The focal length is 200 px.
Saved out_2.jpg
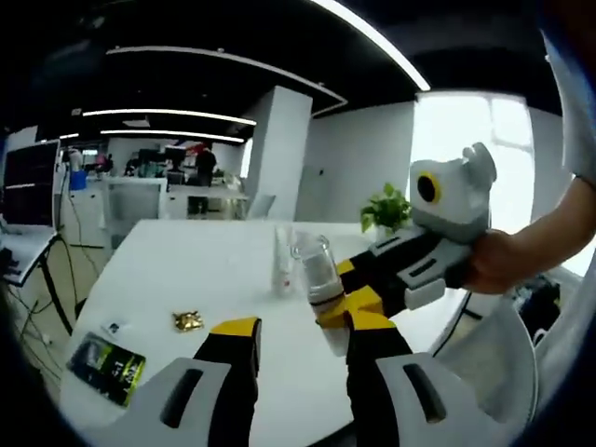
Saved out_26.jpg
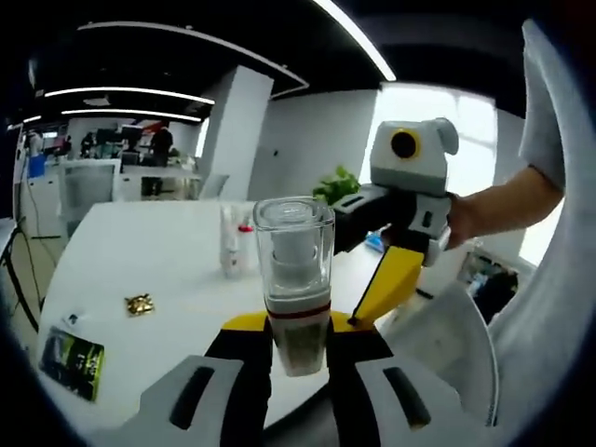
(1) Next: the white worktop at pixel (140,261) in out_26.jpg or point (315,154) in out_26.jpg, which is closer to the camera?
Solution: That would be the white worktop at pixel (140,261) in out_26.jpg.
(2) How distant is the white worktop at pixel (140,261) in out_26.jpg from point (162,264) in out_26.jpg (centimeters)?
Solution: The distance is about 7.4 centimeters.
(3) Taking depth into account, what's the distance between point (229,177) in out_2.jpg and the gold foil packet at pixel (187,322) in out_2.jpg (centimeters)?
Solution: approx 549.7 centimeters
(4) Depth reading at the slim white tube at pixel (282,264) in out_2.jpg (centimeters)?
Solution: Its depth is about 46.7 centimeters.
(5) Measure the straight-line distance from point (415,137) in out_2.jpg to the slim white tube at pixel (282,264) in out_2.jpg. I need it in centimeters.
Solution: Around 270.2 centimeters, point to point.
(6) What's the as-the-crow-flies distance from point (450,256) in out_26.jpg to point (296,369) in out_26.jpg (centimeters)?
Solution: Close to 230.4 centimeters.
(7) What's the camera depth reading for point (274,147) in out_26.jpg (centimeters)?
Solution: Its depth is about 361.7 centimeters.
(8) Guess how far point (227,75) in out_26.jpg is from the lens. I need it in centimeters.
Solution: 239.7 centimeters, roughly.
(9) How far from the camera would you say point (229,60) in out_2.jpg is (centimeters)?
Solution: I'd estimate 205.1 centimeters.
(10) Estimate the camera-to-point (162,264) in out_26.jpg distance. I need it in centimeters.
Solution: Estimated at 42.5 centimeters.
